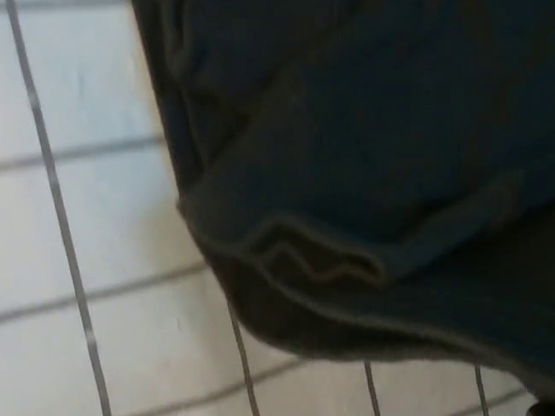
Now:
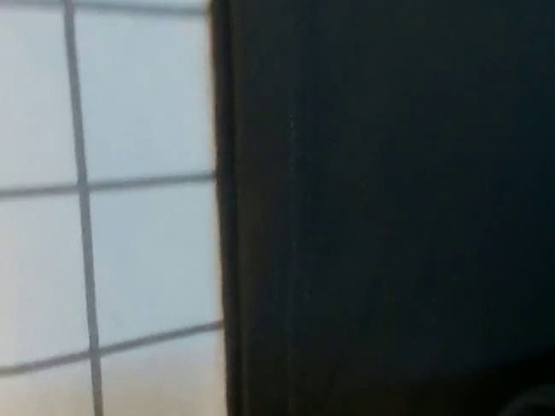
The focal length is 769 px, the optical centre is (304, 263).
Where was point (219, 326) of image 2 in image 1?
out of view
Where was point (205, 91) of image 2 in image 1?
out of view
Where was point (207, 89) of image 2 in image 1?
out of view
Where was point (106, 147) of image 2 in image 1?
out of view
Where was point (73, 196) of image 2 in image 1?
out of view
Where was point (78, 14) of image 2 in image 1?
out of view
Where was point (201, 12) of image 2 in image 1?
out of view
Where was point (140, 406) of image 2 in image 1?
out of view
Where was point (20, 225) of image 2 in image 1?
out of view
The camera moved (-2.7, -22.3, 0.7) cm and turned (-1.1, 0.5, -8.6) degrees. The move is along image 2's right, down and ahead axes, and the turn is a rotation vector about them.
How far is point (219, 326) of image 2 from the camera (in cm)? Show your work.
Same point in image 1: out of view, so can't triangulate
Depth by eye ≈ 21.3 cm
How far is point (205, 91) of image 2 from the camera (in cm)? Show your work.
Same point in image 1: out of view, so can't triangulate
Depth by eye ≈ 20.0 cm
